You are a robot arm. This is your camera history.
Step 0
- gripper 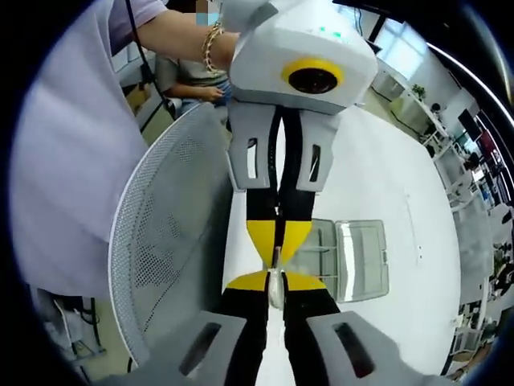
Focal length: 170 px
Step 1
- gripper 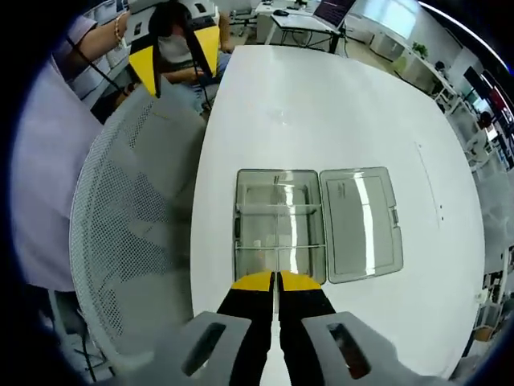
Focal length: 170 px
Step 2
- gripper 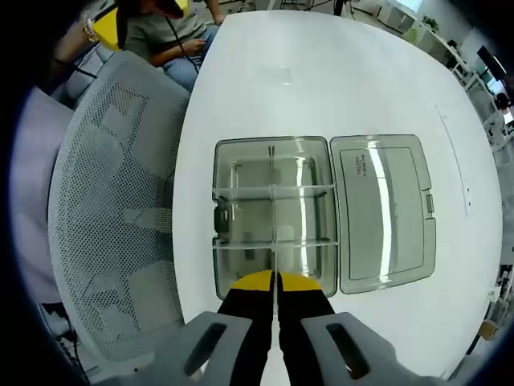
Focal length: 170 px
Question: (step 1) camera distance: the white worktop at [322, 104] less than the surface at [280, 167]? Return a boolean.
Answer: False

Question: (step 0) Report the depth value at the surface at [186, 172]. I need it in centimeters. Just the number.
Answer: 24.7

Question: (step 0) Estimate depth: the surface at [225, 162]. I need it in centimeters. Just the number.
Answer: 34.5

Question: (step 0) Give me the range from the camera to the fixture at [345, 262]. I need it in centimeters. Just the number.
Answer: 28.4

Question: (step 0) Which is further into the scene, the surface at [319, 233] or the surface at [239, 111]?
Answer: surface at [319, 233]

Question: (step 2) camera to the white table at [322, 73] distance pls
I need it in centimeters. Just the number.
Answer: 23.9

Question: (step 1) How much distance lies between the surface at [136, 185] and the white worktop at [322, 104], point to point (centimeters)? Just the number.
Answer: 42.5

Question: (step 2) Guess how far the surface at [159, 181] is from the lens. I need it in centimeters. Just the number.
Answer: 22.7

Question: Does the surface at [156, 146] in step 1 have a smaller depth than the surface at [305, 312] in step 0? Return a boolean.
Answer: False

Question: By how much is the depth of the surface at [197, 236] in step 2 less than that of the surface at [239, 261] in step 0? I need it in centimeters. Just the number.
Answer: 9.2

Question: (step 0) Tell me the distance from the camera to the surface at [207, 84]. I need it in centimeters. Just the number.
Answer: 74.5

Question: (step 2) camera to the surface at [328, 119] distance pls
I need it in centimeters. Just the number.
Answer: 21.9

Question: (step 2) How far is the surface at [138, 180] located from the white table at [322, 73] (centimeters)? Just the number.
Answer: 35.5

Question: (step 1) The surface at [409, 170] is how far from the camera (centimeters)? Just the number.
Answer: 32.1

